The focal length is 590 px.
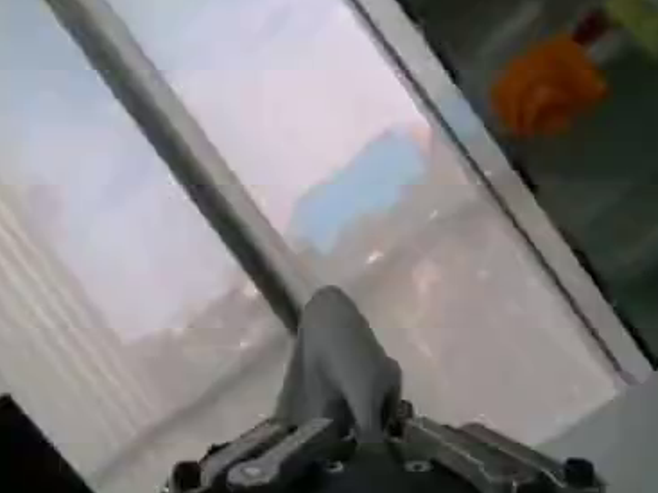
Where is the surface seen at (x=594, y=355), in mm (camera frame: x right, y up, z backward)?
(783, -324, -1733)

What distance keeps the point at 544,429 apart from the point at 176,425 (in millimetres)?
1193

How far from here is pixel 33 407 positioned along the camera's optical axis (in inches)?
81.16

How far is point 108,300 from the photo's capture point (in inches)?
77.55

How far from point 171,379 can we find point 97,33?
113.3 cm

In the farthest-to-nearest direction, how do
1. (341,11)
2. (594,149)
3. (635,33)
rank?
(341,11) → (594,149) → (635,33)

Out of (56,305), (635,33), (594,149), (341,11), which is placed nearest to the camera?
(635,33)

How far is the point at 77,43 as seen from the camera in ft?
6.13

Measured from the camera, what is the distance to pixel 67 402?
2.04 meters

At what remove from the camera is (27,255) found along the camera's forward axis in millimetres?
1989

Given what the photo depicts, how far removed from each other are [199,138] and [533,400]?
1305 millimetres

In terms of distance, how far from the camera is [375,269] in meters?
1.82

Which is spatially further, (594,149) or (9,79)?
(9,79)

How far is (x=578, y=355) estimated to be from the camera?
1.74 metres

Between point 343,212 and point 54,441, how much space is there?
4.307ft

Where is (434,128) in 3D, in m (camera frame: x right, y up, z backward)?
(0.306, 0.341, -1.722)

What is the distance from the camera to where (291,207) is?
1844 mm

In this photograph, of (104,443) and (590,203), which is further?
(104,443)

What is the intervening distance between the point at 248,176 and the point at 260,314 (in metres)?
0.44

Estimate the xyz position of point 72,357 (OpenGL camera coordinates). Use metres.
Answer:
(-0.881, -0.383, -2.015)

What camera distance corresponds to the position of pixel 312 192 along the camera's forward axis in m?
1.83

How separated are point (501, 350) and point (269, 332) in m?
0.72

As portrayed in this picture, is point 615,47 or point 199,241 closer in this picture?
point 615,47
